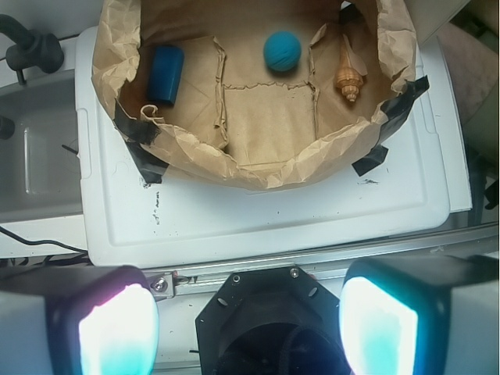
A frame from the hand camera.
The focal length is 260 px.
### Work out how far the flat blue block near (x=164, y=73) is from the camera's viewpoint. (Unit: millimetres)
287mm from the camera.

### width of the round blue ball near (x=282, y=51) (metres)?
I'd estimate 0.041m.

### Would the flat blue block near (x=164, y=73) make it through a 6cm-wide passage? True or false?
True.

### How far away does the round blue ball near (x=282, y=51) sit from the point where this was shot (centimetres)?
It's 27.0cm away.

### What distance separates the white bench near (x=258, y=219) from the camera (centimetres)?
Roughly 28.7cm from the viewpoint.

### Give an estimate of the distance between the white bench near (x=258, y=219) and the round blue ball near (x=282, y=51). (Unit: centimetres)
Roughly 18.3cm in a straight line.

